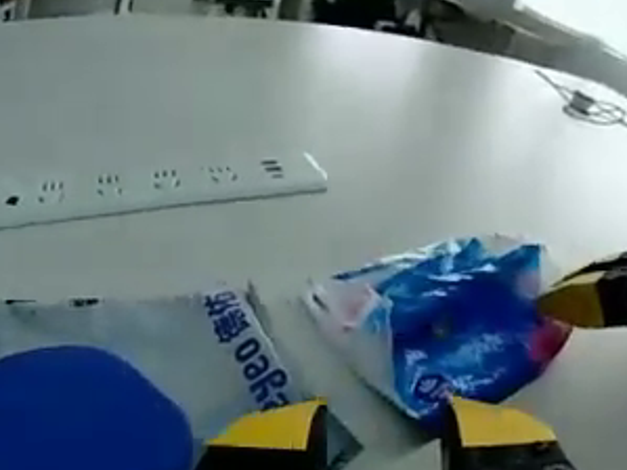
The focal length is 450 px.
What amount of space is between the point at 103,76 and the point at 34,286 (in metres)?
0.322

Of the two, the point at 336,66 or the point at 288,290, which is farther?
the point at 336,66

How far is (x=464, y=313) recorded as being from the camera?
0.218 meters

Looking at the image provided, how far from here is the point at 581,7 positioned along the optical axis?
1800 millimetres

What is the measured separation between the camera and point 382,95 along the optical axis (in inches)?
21.49

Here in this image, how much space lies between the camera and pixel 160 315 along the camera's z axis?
194 millimetres

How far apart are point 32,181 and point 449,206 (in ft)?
1.064

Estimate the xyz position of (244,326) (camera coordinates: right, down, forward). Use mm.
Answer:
(-31, 40, 191)

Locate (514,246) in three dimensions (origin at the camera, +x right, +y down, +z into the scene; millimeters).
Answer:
(124, 8, 255)

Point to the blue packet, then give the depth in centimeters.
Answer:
(443, 324), 21.1 centimeters

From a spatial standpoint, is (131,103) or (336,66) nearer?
(131,103)

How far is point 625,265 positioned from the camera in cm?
19.8

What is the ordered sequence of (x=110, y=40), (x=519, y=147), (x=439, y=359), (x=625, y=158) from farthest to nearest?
(x=625, y=158) → (x=110, y=40) → (x=519, y=147) → (x=439, y=359)

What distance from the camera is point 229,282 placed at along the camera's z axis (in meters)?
0.239

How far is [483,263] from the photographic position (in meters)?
0.240

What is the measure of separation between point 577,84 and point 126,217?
4.491 feet

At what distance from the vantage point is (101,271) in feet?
0.732

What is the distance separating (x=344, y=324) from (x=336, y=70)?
0.476 meters
